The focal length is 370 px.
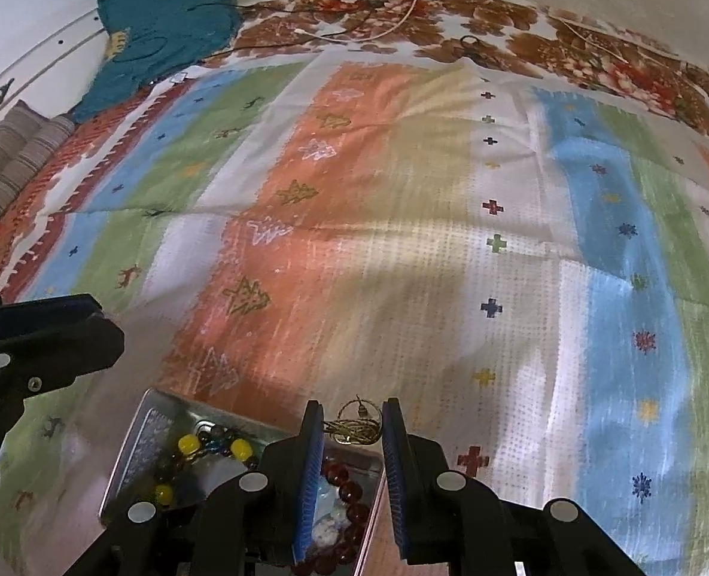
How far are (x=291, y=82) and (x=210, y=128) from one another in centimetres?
15.0

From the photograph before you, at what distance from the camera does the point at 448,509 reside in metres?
0.07

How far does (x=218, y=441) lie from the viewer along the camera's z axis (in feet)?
0.70

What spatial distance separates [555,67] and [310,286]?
63.3 centimetres

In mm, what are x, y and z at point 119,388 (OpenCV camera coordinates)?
(-187, 74, 240)

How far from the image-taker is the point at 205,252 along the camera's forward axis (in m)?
0.32

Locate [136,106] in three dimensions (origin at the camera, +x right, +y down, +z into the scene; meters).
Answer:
(-0.434, -0.378, 0.579)

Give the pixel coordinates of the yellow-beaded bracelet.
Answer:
(192,446)

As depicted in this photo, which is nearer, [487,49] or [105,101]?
[487,49]

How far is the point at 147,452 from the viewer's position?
17.6 cm

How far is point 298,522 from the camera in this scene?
6.6cm

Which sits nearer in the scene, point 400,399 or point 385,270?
point 400,399

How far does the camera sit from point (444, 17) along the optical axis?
0.63m

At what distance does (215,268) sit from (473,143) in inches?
11.84

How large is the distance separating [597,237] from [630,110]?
1.312 ft

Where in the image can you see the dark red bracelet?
[344, 494]

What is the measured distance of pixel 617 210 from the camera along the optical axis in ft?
1.01

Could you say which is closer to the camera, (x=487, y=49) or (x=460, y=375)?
(x=460, y=375)

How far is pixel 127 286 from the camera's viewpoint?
0.30 meters
